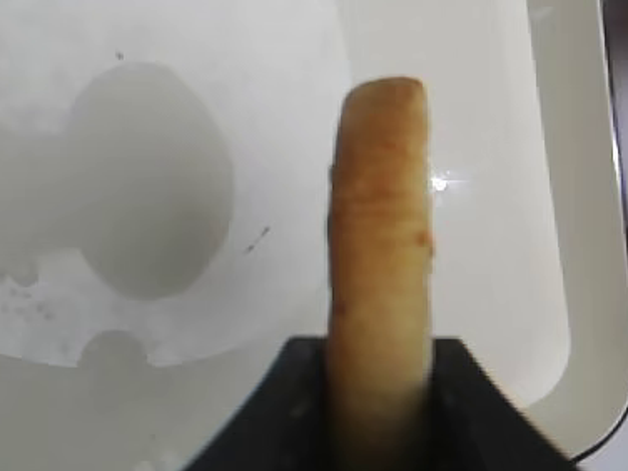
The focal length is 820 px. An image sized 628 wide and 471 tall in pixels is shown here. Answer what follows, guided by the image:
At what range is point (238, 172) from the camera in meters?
0.230

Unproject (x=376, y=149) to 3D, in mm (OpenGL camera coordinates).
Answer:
(8, 11, -107)

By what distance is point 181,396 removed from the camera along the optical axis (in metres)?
0.236

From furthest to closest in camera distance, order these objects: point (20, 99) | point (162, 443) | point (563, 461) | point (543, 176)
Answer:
point (543, 176) > point (162, 443) > point (20, 99) > point (563, 461)

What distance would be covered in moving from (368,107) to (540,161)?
0.177 m

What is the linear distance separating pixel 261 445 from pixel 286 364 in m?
0.021

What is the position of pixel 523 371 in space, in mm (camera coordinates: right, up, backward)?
(75, -49, -290)

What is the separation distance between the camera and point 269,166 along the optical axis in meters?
0.234

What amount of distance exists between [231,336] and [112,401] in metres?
0.036

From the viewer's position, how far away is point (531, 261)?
11.08 inches

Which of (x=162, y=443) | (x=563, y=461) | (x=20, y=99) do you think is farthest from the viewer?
(x=162, y=443)

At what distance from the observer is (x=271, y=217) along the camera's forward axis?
237 millimetres

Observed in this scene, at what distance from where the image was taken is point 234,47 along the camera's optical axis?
22.3 cm

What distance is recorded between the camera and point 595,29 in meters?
0.245

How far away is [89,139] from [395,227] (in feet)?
0.427

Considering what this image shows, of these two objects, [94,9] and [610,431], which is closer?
[94,9]

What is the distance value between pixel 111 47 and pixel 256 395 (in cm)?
13.6

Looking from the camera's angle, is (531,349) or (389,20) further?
(531,349)

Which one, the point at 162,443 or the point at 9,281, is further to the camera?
the point at 162,443

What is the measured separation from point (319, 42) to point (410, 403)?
15.0cm

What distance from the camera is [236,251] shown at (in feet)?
0.768

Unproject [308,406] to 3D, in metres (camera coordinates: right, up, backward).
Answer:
(-0.001, -0.020, -0.096)

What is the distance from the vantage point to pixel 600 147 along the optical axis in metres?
0.258
